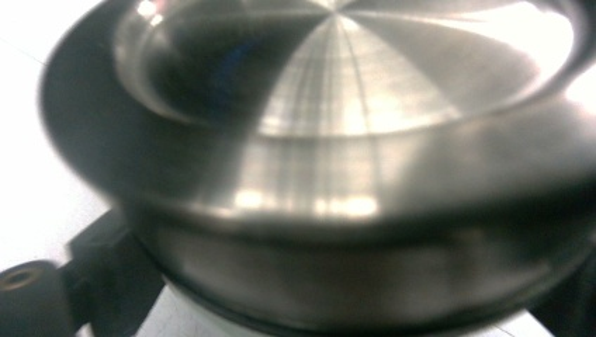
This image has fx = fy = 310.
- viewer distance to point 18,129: 169 mm
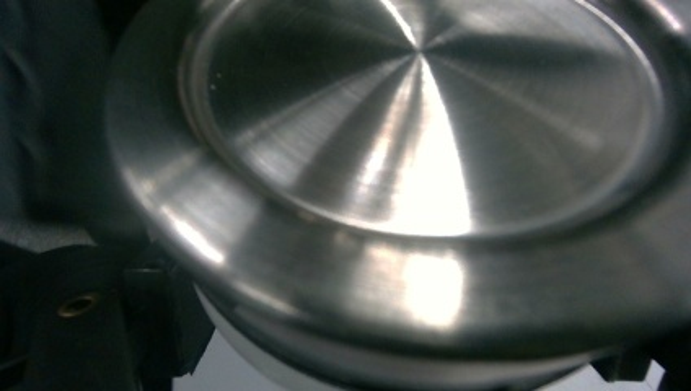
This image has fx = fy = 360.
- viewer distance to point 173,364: 78 mm
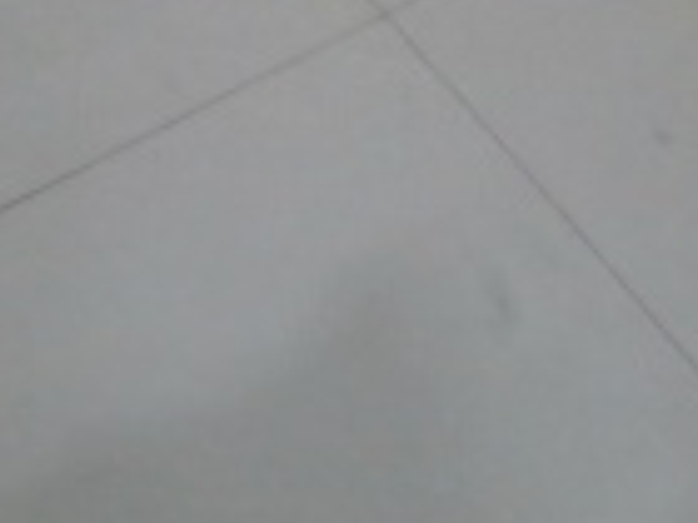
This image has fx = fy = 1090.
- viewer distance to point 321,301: 151 mm
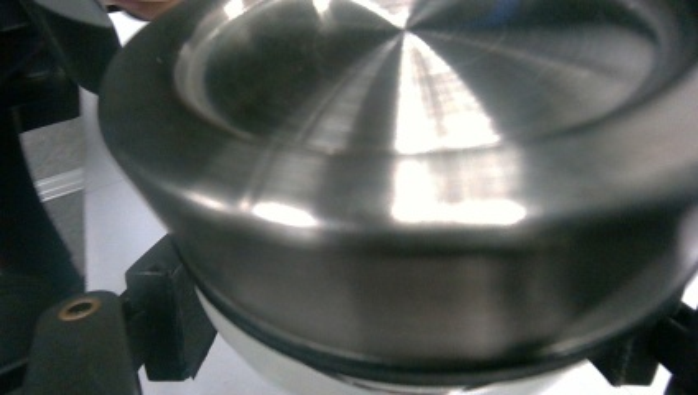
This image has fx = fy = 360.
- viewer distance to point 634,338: 70 mm
